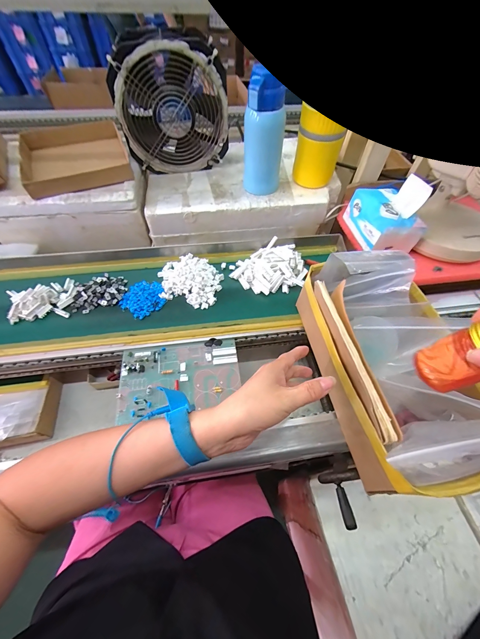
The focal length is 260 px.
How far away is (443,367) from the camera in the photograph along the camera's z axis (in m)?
0.226

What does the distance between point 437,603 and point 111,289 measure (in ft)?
2.598

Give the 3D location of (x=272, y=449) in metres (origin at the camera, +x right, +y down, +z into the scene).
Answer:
(0.044, 0.177, 0.353)

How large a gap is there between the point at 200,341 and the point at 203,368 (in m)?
0.048

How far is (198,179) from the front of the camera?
1.996 ft

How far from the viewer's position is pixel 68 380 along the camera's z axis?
509 millimetres

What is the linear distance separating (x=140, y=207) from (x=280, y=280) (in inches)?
13.63

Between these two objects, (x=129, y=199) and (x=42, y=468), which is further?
(x=129, y=199)

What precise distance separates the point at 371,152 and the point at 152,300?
552 millimetres

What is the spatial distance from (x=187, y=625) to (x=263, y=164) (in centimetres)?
65.6

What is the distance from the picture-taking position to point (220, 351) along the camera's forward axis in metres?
0.440

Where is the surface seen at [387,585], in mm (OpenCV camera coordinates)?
(260, 469, 457)

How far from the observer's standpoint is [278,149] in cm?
52.3

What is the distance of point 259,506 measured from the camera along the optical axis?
1.483 ft

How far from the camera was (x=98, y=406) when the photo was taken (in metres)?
0.492

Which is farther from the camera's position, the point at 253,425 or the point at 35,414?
the point at 35,414

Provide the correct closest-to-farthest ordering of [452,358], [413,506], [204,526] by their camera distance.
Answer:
[452,358] → [204,526] → [413,506]

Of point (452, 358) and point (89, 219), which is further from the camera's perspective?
point (89, 219)

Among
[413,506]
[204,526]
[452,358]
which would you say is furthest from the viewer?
[413,506]

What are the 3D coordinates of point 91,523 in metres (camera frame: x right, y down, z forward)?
(-0.239, 0.329, 0.418)

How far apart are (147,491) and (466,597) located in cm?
58.3

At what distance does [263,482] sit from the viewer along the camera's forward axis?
38.12 inches

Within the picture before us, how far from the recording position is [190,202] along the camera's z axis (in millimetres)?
568
